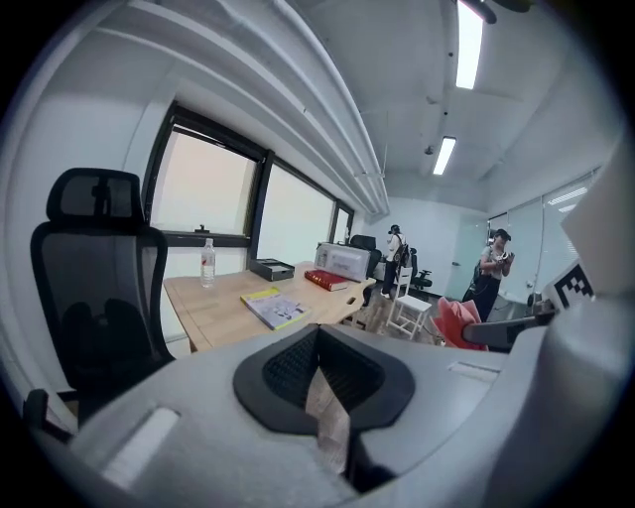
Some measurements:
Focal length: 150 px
From the camera, how far is the surface at x=385, y=128, in feet? 7.4ft
Give me the depth of the surface at x=369, y=269. In feet, please. 5.4ft
If I'm looking through this camera, how far away is the surface at x=422, y=196, in feet? 11.7ft
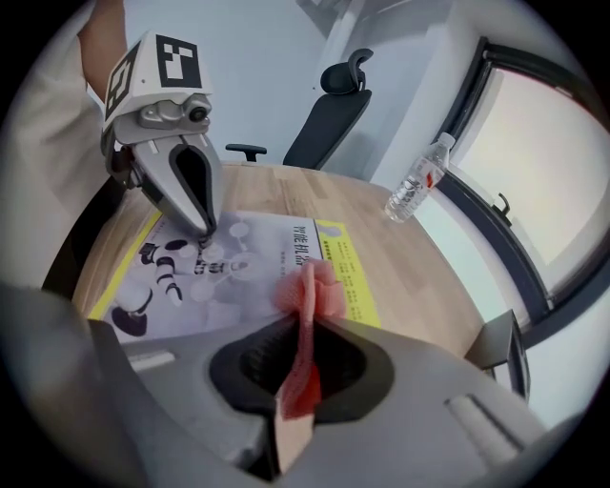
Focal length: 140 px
From the camera, how far is the surface at x=350, y=149, in feet? 2.6ft
Give me the depth of the surface at x=326, y=182. In feet, please. 1.1ft
If I'm looking through this camera, how far away is the surface at x=204, y=130, in feet? 0.4ft
